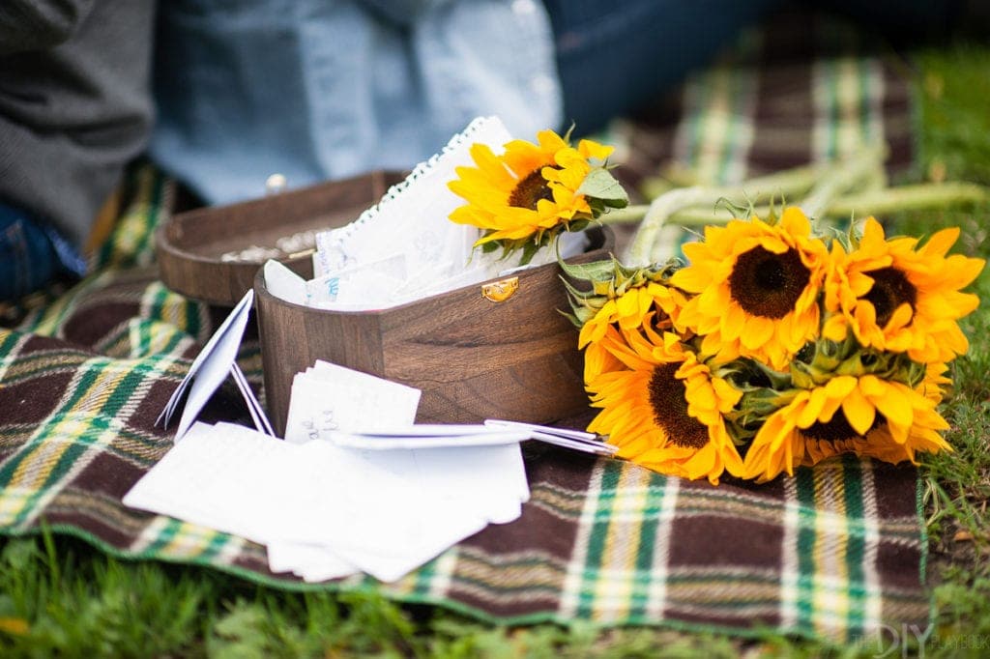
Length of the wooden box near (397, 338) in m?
It measures roughly 0.298 metres.
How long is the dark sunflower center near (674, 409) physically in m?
around 0.057 metres
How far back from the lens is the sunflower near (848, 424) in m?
It's 0.977 metres away.
